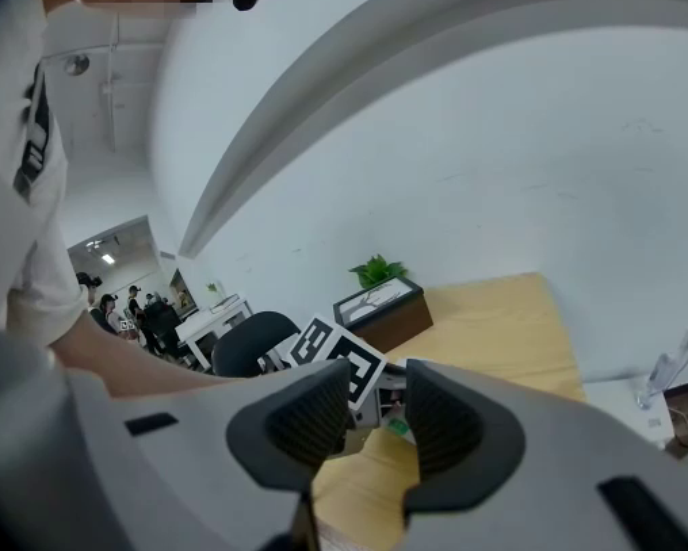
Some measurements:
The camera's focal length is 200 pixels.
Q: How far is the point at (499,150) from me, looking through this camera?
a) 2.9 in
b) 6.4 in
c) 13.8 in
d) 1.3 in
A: c
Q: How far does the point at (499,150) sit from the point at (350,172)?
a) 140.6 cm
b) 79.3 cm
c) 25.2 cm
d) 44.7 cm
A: d
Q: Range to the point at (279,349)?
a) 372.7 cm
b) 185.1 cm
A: b
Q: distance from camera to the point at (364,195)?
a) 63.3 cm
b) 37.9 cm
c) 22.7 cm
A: a
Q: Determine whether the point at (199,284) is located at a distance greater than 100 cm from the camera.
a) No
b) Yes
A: b
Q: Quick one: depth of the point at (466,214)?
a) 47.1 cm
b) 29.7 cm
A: a
